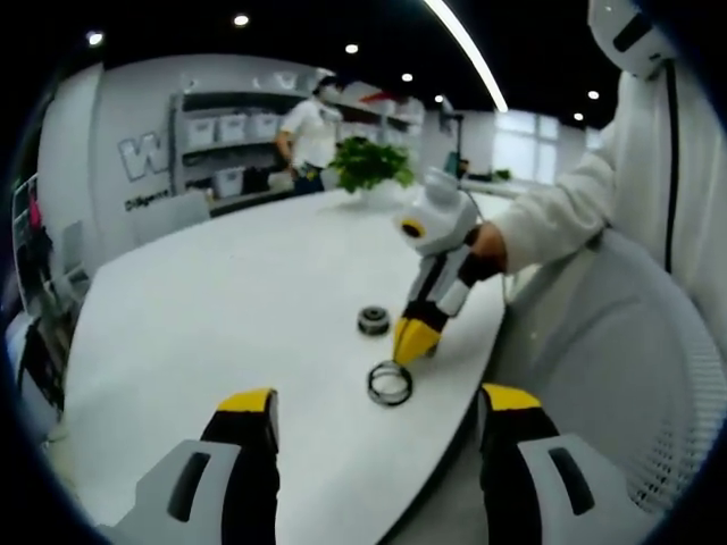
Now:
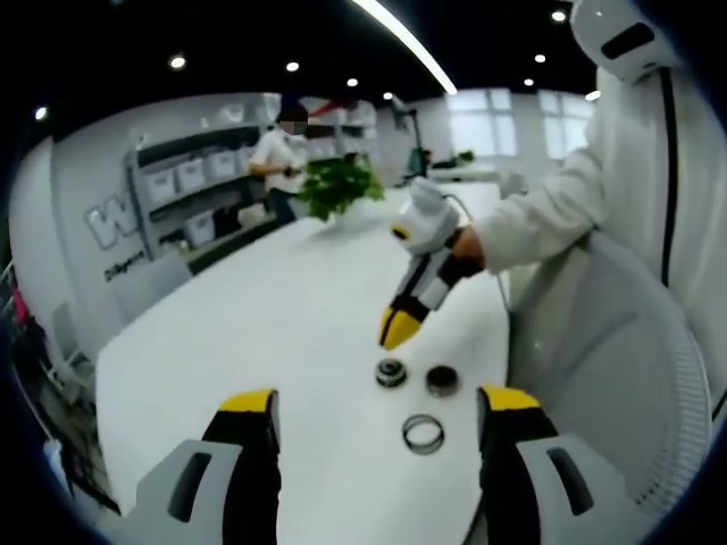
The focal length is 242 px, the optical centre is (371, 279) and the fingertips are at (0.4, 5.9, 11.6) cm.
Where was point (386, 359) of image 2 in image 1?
[372, 306]
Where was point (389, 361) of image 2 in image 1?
[374, 308]
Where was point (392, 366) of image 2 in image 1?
[376, 313]
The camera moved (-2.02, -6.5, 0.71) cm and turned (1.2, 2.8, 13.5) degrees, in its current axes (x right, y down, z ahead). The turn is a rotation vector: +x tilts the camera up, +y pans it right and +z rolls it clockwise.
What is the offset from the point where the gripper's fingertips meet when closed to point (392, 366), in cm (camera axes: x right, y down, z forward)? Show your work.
Match in image 1: (376, 313)
Lens distortion: too large to triangulate
Estimated depth: about 30.1 cm
Right of the camera: about 2.7 cm
Down from the camera: about 11.5 cm
From the fingertips = (right, down, depth) - fingertips = (2.7, 11.5, 30.1) - (0.4, 5.9, 11.6) = (2.3, 5.6, 18.5) cm
Is that point where the fingertips would close? no
